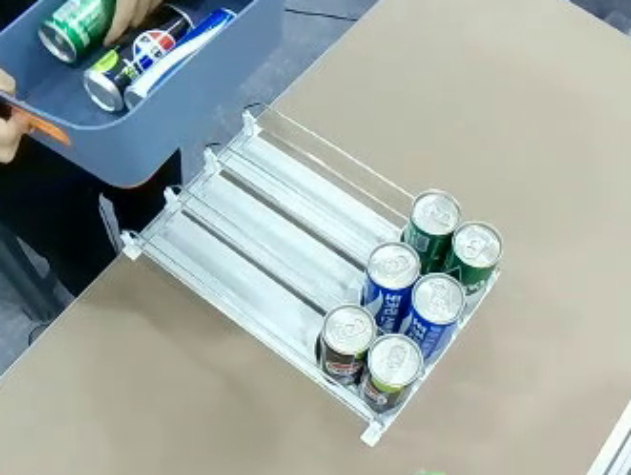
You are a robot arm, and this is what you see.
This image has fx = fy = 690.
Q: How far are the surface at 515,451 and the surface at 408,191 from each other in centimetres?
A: 34.3 cm
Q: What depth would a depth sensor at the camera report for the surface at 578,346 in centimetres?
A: 77.0 cm
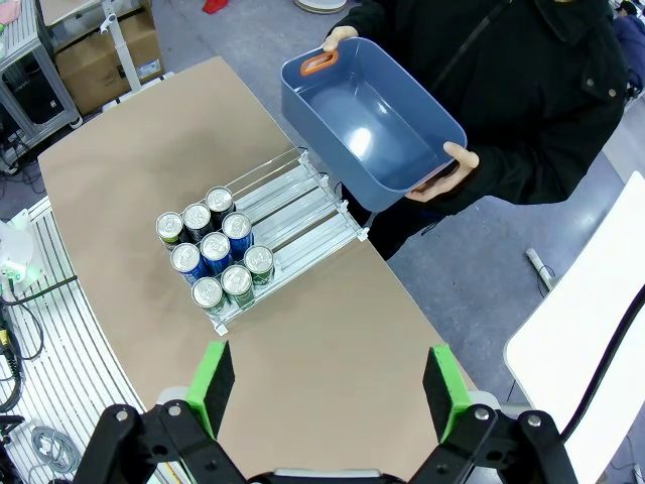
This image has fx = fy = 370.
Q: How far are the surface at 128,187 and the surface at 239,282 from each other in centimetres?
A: 41.3 cm
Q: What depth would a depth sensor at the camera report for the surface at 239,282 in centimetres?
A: 59.3 cm
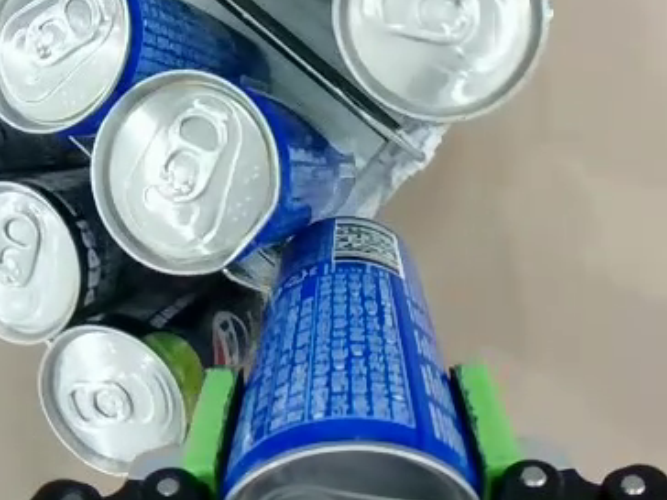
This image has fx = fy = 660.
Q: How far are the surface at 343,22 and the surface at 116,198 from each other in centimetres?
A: 7.2 cm
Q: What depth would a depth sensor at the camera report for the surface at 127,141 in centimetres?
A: 15.8 cm
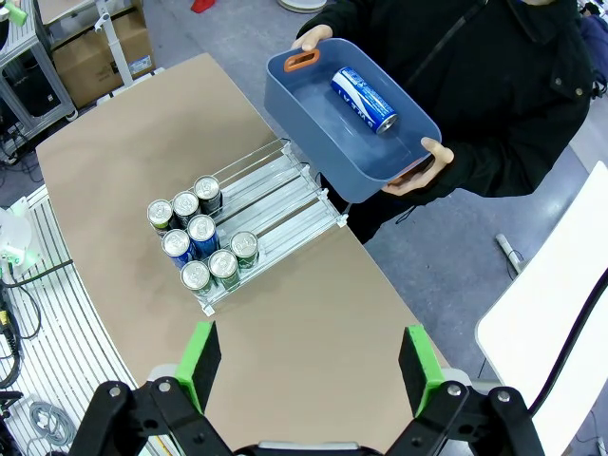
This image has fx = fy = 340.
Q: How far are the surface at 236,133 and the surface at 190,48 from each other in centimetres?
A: 163.9 cm
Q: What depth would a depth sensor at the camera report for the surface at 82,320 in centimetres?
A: 76.0 cm
